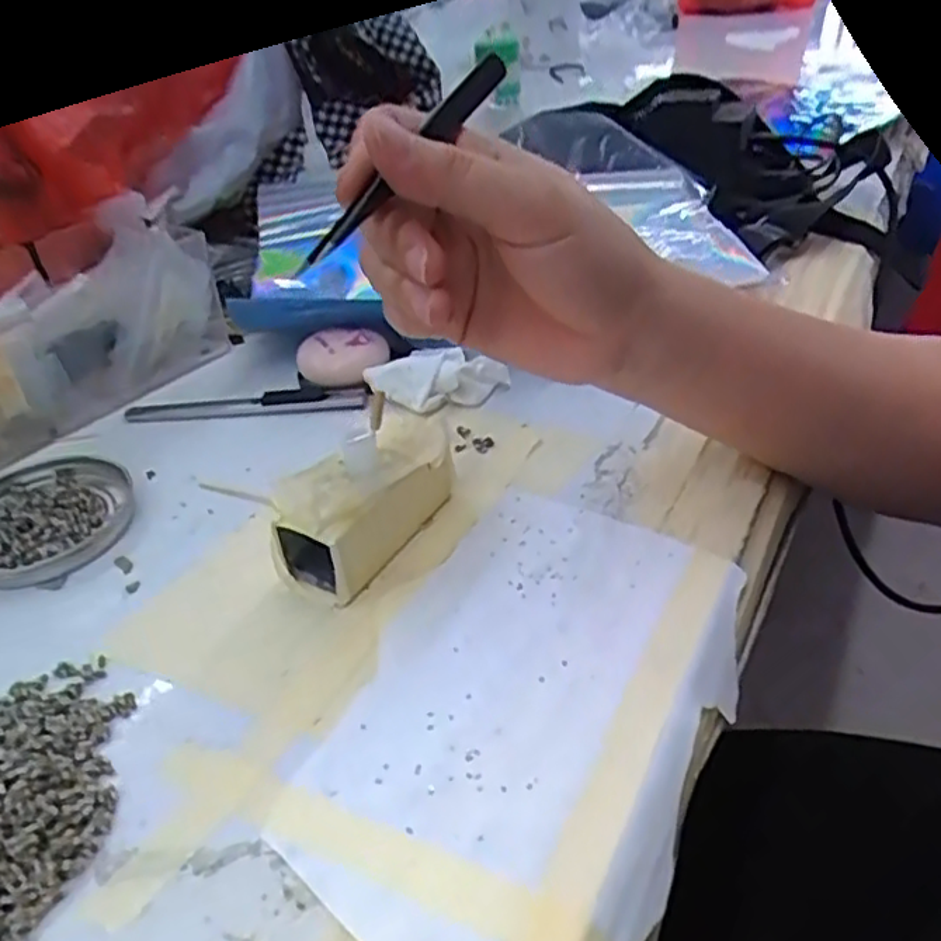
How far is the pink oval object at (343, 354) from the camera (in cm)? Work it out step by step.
Edges: (296, 358), (390, 358)
Physical size across the line of sight: about 5.1 cm
Apparent size = 390 - 296 = 94 px
Focal length: about 810 px
Distance = focal length * physical size / apparent size = 810 * 5.1 / 94 = 43.9 cm
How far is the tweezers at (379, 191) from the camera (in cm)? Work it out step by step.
Edges: (498, 56), (300, 274)
Physical size across the line of sight: about 9.5 cm
Apparent size = sqrt((498 - 300)^2 + (274 - 56)^2) = 294 px
Distance = focal length * physical size / apparent size = 810 * 9.5 / 294 = 26.2 cm
